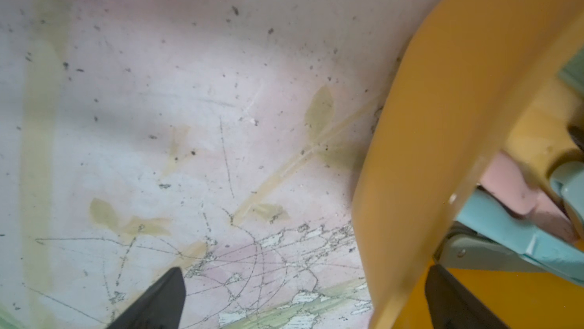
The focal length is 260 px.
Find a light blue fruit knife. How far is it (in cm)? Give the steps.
Position in the image: (482, 215)
Edges: (528, 262), (545, 232)
Apparent size = sqrt((545 - 528)^2 + (262 - 232)^2) = 34 px
Actual size: about 1.8 cm
Distance = focal length * actual size / apparent size = 260 * 1.8 / 34 = 13.8 cm
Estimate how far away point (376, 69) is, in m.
0.113
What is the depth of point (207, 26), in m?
0.095
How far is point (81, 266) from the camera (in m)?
0.141
